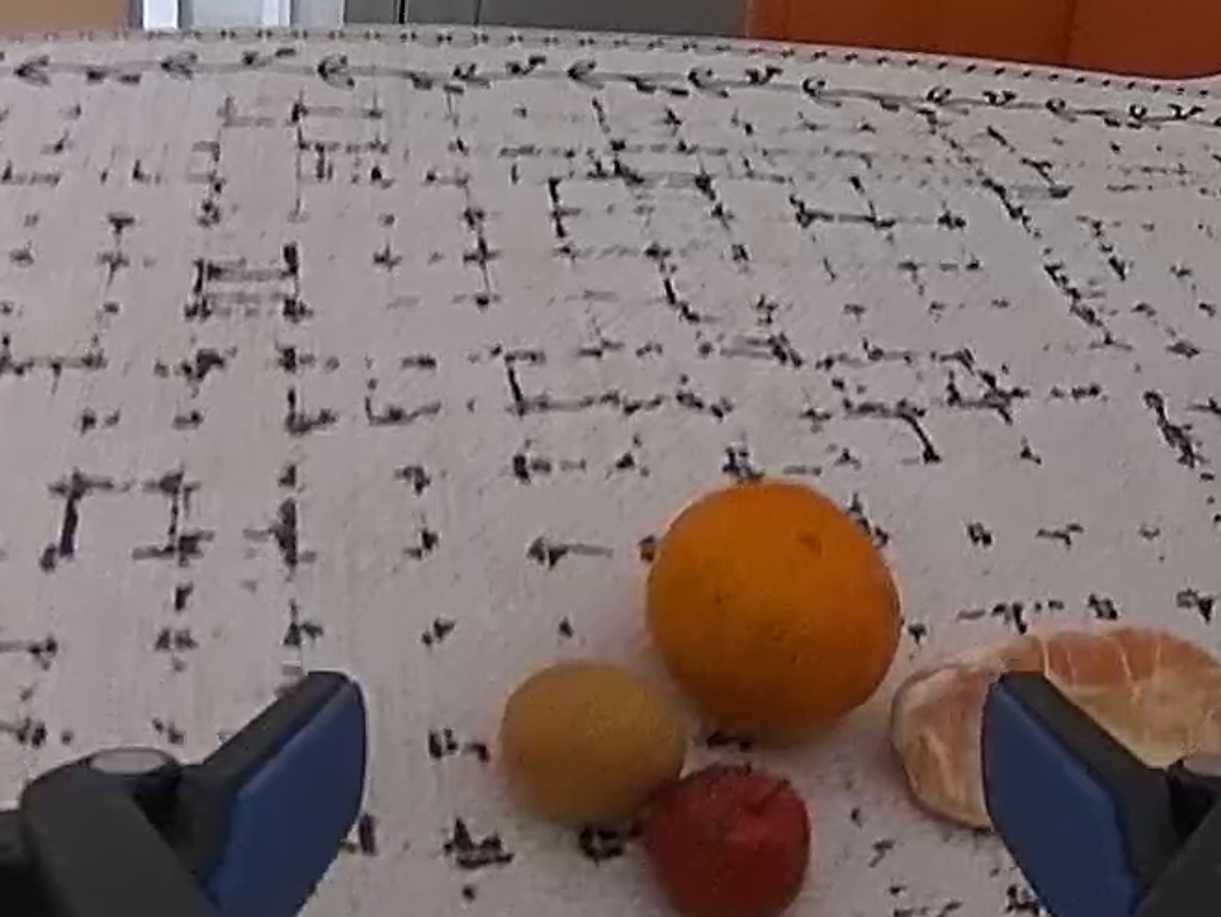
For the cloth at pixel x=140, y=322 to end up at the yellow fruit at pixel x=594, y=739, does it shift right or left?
Right

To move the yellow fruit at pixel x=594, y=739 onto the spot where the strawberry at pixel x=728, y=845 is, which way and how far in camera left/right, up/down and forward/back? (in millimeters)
19 millimeters to the right / 13 millimeters down / 9 millimeters back

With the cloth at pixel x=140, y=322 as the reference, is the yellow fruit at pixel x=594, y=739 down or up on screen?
Down

